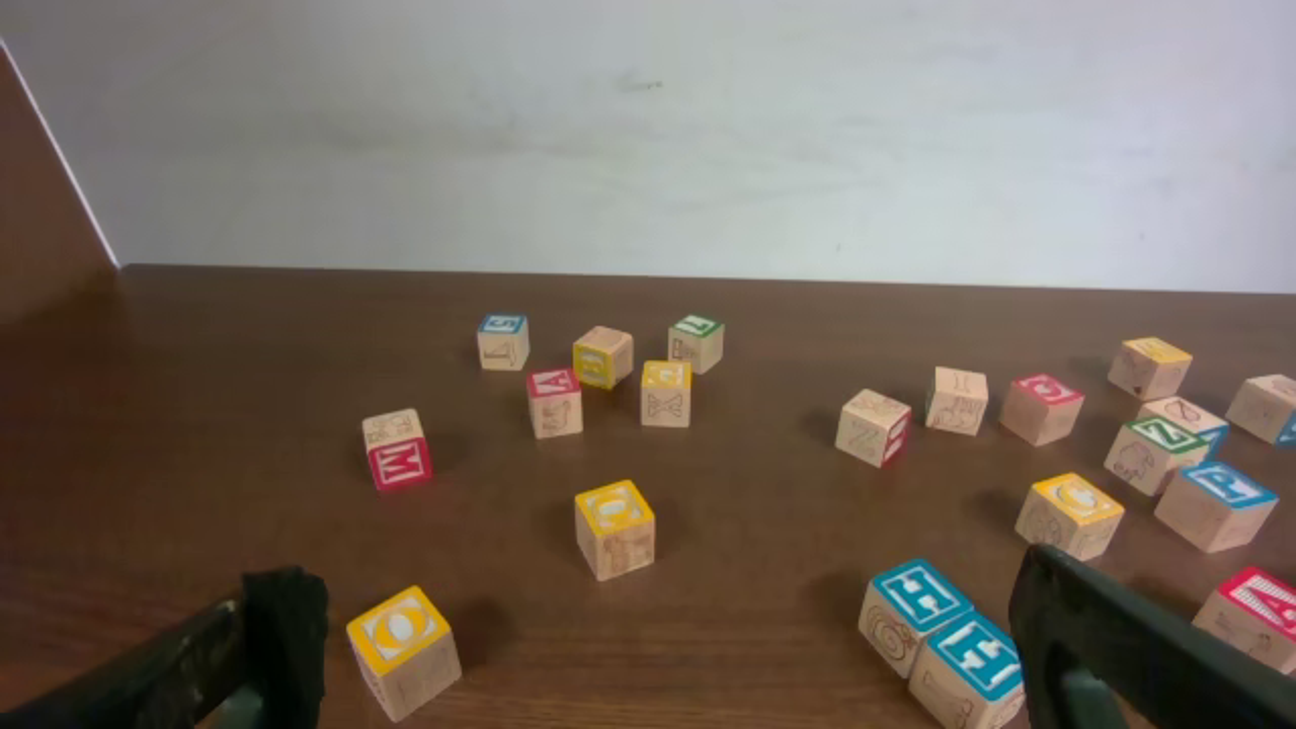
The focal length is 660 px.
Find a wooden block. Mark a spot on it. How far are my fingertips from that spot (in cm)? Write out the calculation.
Where the fingertips would meet: at (643, 598), depth ≈ 9.5 cm
Wooden block: at (1218, 505), depth ≈ 32.1 cm
Forward = object depth - fingertip depth = 32.1 - 9.5 = 22.6 cm
Right of the fingertips ≈ 28.1 cm
Down from the fingertips ≈ 3.5 cm
Distance = √(forward² + right² + down²) = √(22.6² + 28.1² + 3.5²) = 36.2 cm
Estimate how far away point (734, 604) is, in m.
0.302
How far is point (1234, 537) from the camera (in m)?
0.327
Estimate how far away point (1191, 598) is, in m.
0.305
